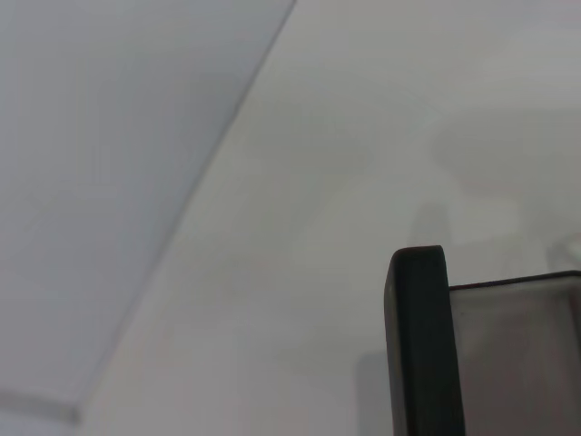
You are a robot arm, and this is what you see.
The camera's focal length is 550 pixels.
Which is nearer to us in this shot, point (356, 351) or point (252, 44)?

point (356, 351)

how far away is point (301, 182) from the camera in this shot
Use m. No need to be exact.

0.42

How far away from the viewer does point (319, 220) sit (m)? No need to be exact.

0.41

Work out which of point (218, 90) and point (88, 38) is closer to the camera.

point (88, 38)

Tell me if point (345, 305) is nearer to the camera than 0.3 m. Reply YES or NO.

NO.

Give an estimate of the distance between point (252, 44) and point (218, 90). Use m. No need to be exact.

0.05

